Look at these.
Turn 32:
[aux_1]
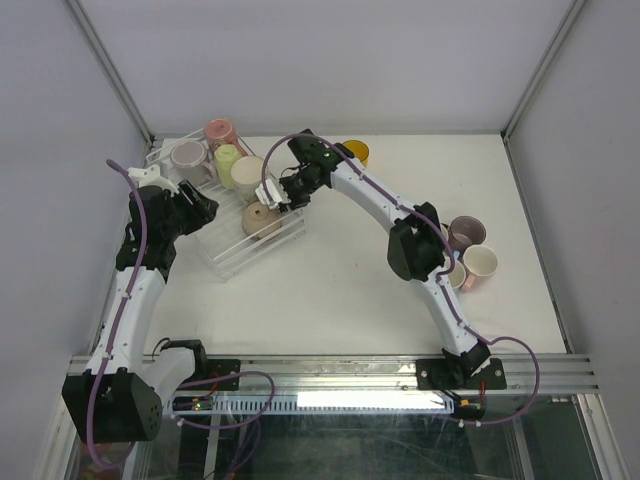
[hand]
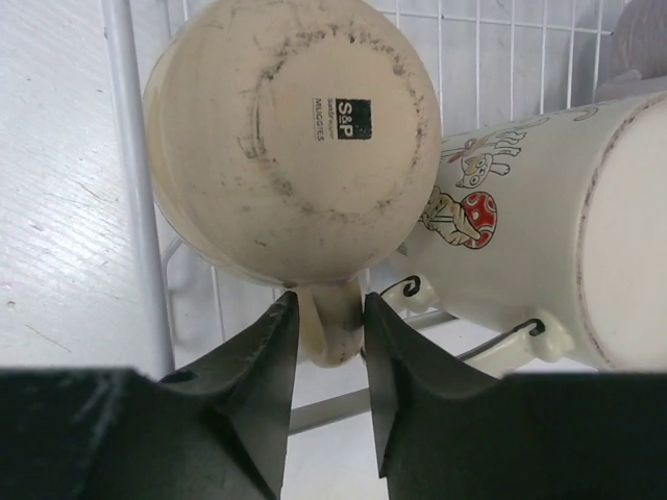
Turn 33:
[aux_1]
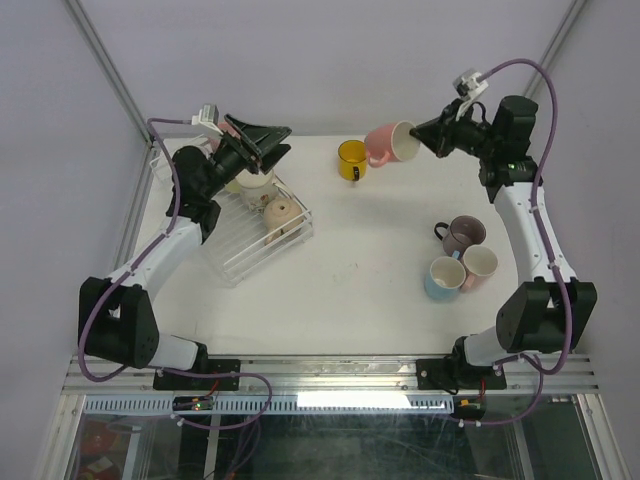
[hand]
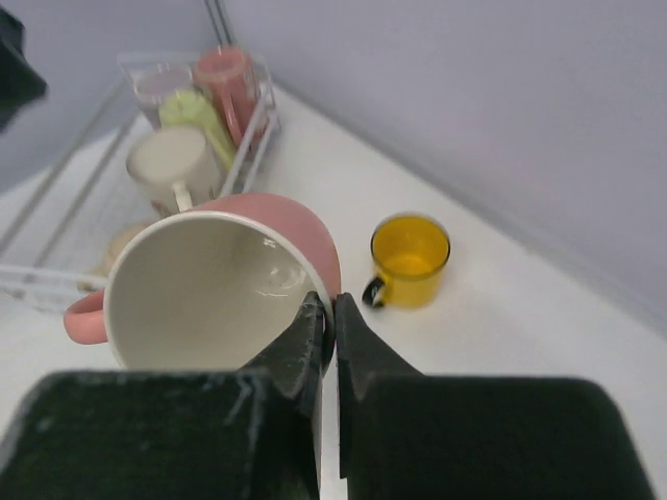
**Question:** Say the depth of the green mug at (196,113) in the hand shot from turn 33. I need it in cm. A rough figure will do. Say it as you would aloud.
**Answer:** fifty-two centimetres

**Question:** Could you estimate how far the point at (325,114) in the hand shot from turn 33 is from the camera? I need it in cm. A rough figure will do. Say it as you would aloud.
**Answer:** seventy-five centimetres

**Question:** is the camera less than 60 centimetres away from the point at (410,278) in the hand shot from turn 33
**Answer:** yes

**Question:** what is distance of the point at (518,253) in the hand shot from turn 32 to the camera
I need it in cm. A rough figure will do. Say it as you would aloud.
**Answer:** fourteen centimetres

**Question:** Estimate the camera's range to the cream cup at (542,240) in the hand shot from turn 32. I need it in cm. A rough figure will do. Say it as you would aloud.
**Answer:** thirteen centimetres

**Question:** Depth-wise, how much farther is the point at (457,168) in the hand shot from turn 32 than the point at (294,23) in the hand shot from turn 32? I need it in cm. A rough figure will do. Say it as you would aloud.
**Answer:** seven centimetres

